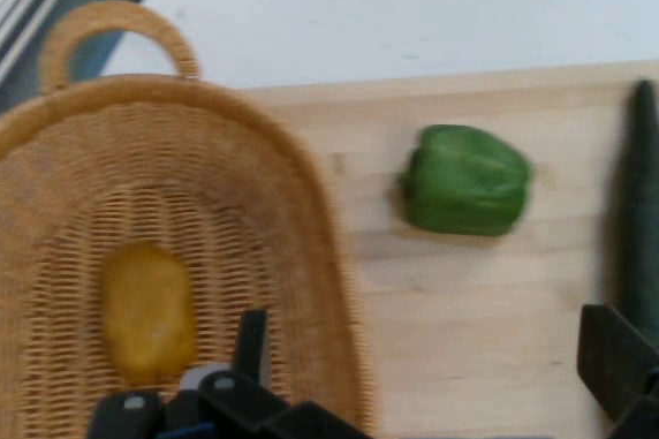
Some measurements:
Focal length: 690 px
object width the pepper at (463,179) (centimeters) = 8.7
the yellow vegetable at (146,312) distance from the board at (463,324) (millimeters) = 213
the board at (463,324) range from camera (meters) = 0.476
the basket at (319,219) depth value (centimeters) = 44.6
